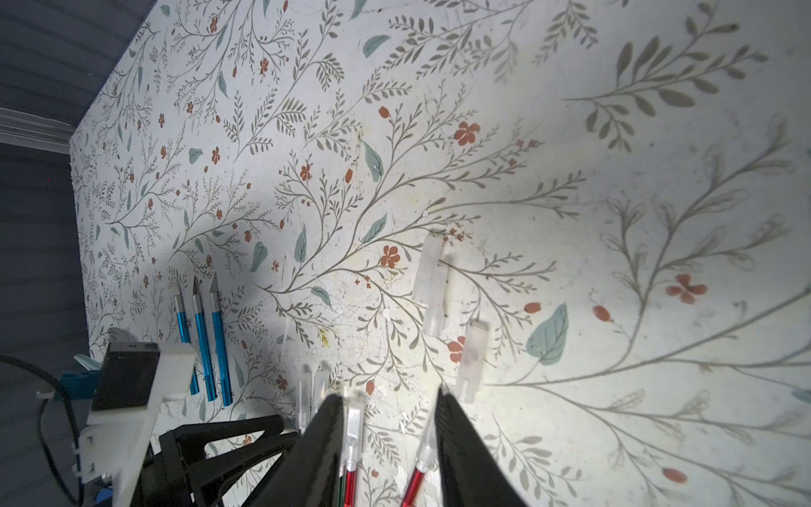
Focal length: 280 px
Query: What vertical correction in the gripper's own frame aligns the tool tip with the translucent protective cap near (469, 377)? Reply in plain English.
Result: It's 49 mm down in the gripper's frame.
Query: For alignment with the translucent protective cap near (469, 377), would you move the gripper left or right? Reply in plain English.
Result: Right, as far as I can tell.
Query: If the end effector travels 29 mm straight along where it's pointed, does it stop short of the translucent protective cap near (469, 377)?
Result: Yes.
